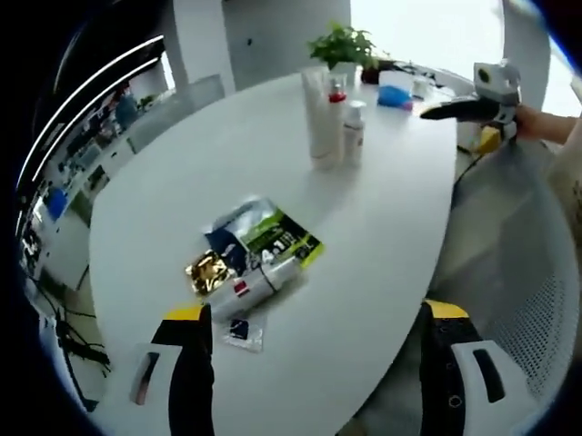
The surface at (377, 138) farther than the surface at (318, 387) by? Answer in a sentence.
=> From the viewpoint, the surface at (377, 138) is farther than the surface at (318, 387) by approximately 10.2 inches.
depth of the surface at (296, 234)
Answer in a sentence.
=> The image puts the surface at (296, 234) at a depth of 10.2 inches.
What's the camera's distance to the surface at (287, 331)? Answer in a sentence.
=> From the lens, the surface at (287, 331) is about 7.4 inches away.
Tell me how far into the scene the surface at (411, 90) sits, measured from the camera. Answer in a sentence.
=> In camera coordinates, the surface at (411, 90) has a depth of 19.7 inches.
Which of the surface at (302, 157) and the surface at (365, 203) is at the greater distance from the camera? Answer in a sentence.
=> Between the surface at (365, 203) and the surface at (302, 157), the one that lies farther from the camera is the surface at (302, 157).
Using depth, how far is the surface at (296, 234) from the surface at (365, 203)? Answer in a sentence.
=> The estimated distance from the surface at (365, 203) to the surface at (296, 234) is 4.5 inches.
